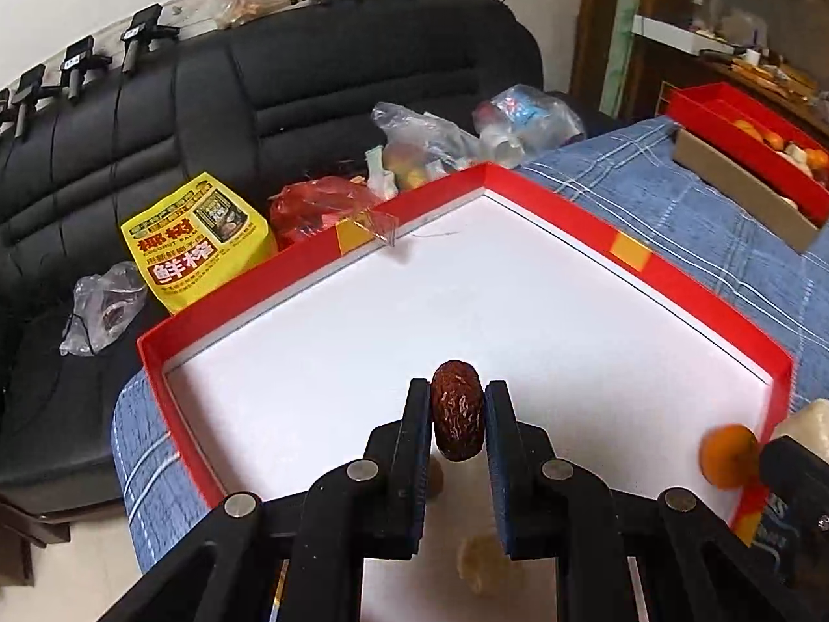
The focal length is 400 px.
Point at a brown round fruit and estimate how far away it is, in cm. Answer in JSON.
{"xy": [455, 380], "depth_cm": 11.8}
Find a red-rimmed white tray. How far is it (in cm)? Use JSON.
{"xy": [275, 377], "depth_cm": 17.7}
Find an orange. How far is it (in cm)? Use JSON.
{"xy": [730, 450], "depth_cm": 14.3}
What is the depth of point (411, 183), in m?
0.79
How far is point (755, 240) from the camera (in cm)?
30.8
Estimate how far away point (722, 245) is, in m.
0.29
